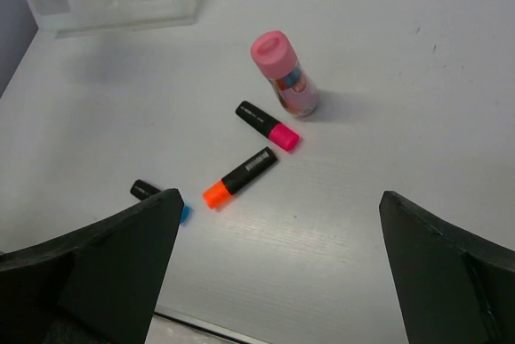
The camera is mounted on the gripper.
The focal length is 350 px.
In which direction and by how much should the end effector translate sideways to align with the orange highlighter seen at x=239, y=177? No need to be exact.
Left 6 centimetres.
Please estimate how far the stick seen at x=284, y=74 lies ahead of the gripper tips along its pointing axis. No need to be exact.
Around 22 centimetres.
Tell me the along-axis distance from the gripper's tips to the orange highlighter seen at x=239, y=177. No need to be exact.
Around 18 centimetres.
